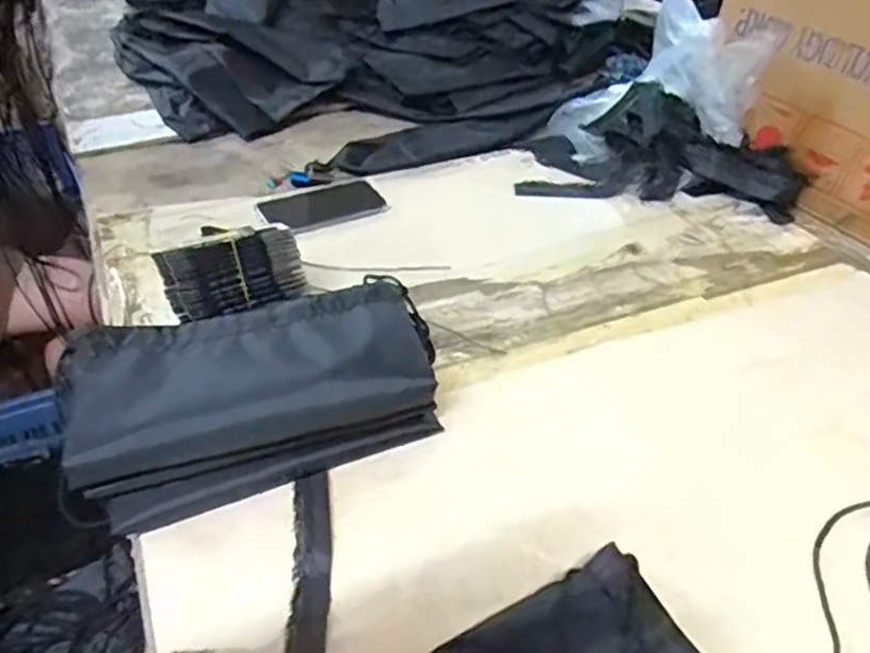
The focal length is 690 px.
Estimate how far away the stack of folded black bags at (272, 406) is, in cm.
56.7
